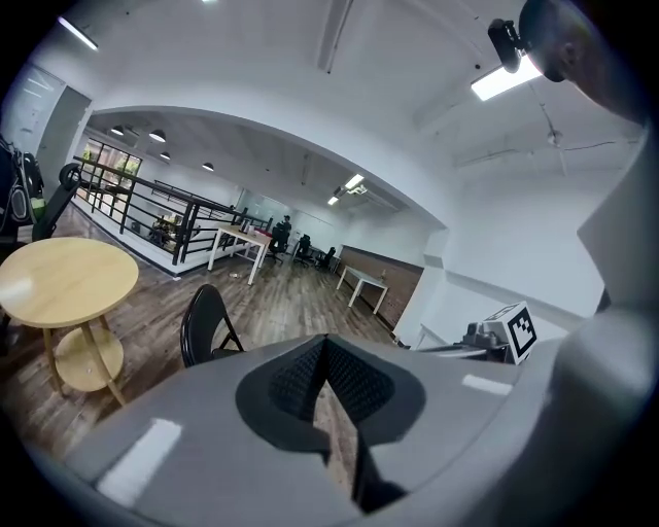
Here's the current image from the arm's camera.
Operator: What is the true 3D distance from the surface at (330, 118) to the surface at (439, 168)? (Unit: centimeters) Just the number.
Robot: 182.5
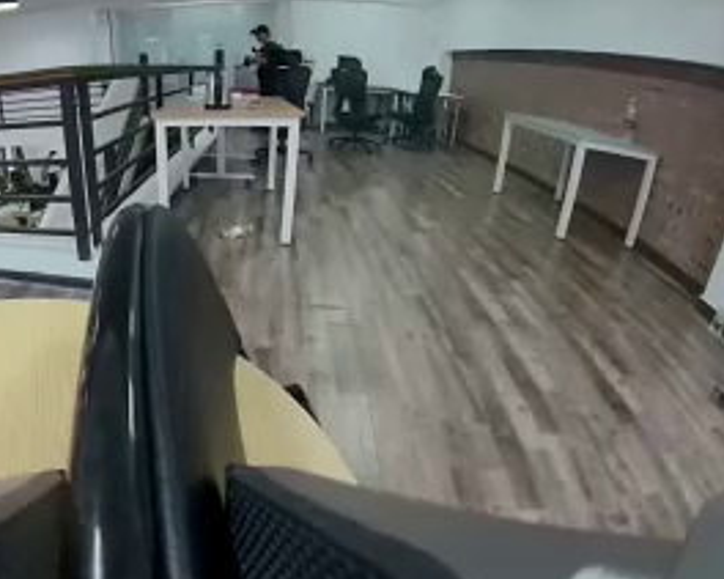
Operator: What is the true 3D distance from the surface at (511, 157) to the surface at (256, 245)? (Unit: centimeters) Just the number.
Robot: 406.4
